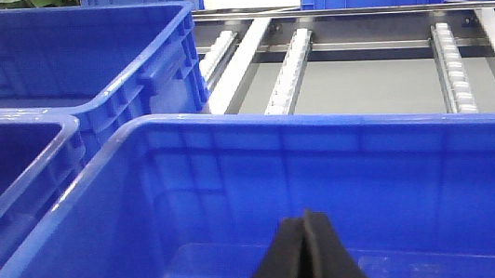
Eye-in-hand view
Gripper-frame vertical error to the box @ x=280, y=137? Go 7.5 centimetres down.
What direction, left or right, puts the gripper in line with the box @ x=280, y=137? Left, as far as I can tell.
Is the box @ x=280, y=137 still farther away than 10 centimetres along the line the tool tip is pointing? yes
